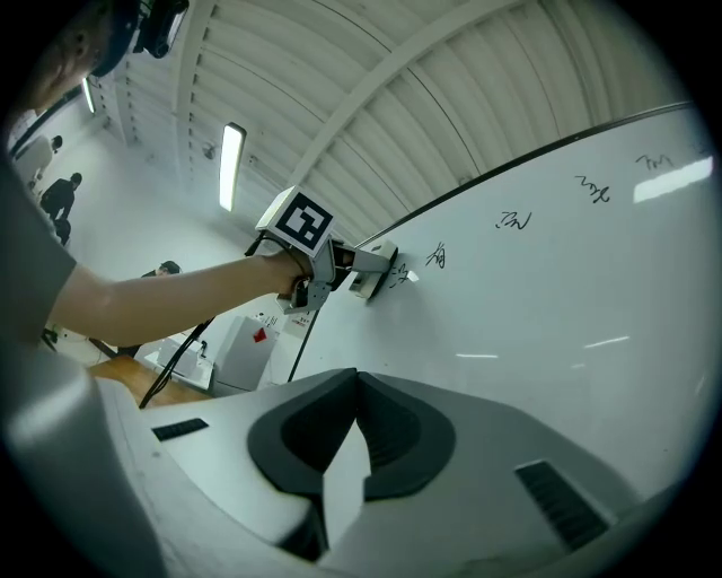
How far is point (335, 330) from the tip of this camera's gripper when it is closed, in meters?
0.26

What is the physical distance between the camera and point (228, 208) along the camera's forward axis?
1634mm

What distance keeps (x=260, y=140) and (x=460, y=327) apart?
84.50 inches

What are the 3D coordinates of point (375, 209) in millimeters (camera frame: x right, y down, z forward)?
(148, -837, 1725)

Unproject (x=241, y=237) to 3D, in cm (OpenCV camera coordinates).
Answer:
(-191.8, -80.6, 236.6)

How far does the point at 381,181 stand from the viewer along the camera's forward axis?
4.661ft

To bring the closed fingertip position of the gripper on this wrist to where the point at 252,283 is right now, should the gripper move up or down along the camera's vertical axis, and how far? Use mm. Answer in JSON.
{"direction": "up", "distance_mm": 58}

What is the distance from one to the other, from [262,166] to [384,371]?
2.23m

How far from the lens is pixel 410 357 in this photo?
0.19 metres

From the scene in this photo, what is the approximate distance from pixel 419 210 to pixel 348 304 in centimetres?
25.6

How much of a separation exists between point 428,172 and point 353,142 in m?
0.67

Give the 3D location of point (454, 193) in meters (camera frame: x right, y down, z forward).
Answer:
(0.174, -0.176, 0.273)

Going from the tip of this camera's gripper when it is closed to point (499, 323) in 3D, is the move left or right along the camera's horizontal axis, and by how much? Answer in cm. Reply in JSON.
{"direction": "right", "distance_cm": 13.7}

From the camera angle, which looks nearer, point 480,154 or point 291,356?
point 480,154

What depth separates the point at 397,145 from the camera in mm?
1110

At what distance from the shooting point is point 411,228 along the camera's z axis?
1.080ft

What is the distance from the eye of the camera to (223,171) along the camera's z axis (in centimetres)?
116.2

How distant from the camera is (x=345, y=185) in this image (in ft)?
5.12

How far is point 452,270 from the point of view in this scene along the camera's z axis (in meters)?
0.20

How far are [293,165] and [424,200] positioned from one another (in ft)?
4.43

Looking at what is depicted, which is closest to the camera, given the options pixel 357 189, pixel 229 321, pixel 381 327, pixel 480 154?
pixel 381 327

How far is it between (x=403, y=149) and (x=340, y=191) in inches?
29.92

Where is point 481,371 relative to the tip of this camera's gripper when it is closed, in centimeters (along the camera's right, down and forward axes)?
(11.4, 2.2, 1.9)

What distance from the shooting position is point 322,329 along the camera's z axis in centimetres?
40.4

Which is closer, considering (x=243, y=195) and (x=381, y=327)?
(x=381, y=327)

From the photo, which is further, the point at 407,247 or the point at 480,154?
the point at 480,154

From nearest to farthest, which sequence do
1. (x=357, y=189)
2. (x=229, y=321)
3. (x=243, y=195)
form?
(x=357, y=189) → (x=243, y=195) → (x=229, y=321)
